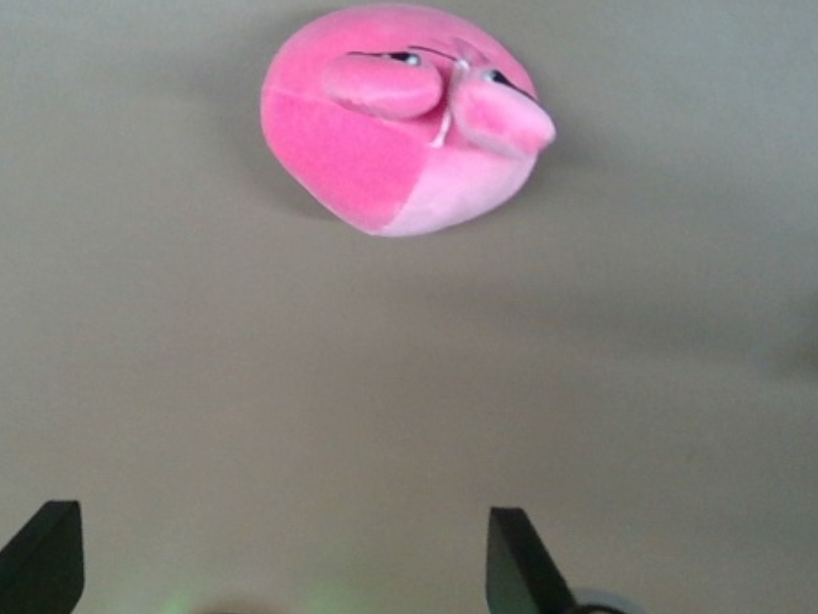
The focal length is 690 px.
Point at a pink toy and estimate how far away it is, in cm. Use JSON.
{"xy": [400, 113], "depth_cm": 37.2}
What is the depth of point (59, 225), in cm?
55.4
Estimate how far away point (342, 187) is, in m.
0.42
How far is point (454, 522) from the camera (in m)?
0.62
